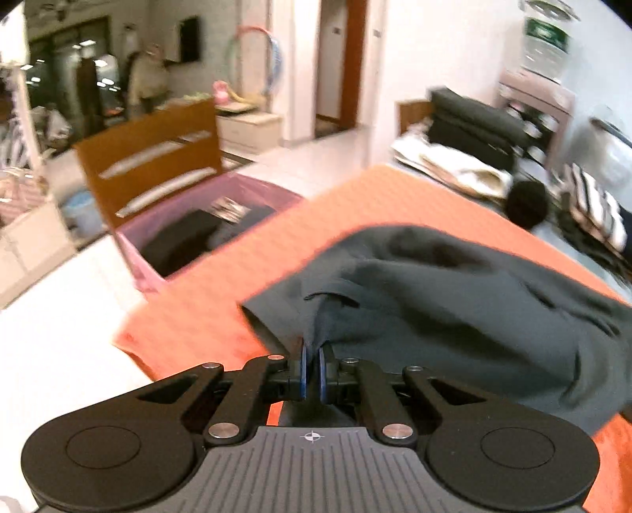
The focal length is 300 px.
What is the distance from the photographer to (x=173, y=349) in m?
0.267

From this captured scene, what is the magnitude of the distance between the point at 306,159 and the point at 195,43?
7.599 feet

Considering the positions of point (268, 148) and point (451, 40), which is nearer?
point (451, 40)

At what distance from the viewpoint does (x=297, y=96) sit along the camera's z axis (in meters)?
2.473

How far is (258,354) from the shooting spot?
0.272 m

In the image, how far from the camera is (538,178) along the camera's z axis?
53.2 cm

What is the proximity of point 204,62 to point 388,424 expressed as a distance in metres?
4.029

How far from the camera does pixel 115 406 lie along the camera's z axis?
0.200ft

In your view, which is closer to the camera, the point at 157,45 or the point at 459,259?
the point at 459,259

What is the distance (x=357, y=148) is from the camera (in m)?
2.871

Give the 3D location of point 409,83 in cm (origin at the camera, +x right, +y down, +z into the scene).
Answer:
(44.4, -84.1, 106.6)

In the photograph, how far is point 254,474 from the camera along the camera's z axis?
0.154ft

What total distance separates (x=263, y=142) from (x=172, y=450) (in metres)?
2.902

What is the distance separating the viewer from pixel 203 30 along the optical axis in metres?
2.490

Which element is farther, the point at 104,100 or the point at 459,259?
the point at 104,100

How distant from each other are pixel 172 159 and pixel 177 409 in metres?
0.818

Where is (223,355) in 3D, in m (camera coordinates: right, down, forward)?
(-0.085, 0.083, 0.268)

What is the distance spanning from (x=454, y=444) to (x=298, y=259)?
1.123 feet

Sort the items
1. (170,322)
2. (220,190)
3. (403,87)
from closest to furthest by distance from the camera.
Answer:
(170,322), (220,190), (403,87)

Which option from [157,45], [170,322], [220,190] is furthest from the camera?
[157,45]

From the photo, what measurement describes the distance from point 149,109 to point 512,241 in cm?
502.3

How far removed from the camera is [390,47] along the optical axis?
100.3 centimetres

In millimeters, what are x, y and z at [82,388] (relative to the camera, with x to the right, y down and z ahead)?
(-988, 510, 906)
